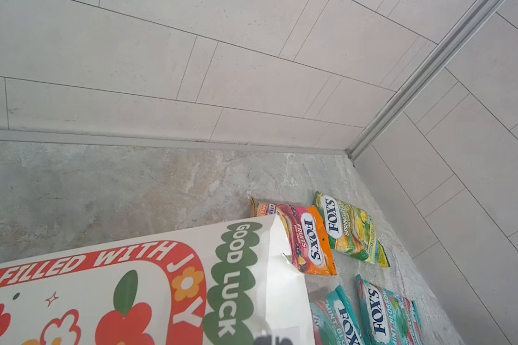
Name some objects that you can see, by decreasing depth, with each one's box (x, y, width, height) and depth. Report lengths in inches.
- Fox's candy packet: [315, 192, 75, 75]; 26.1 in
- Fox's candy packet: [251, 198, 86, 78]; 22.4 in

